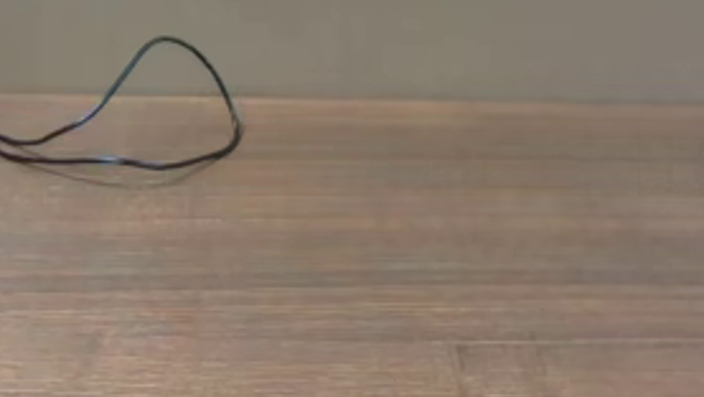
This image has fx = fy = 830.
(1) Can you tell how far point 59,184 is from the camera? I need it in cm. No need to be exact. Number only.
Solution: 49
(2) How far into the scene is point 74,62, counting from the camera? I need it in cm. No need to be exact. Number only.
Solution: 60
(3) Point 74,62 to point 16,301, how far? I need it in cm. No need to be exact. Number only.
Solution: 27
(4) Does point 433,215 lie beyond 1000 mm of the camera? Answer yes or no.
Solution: No
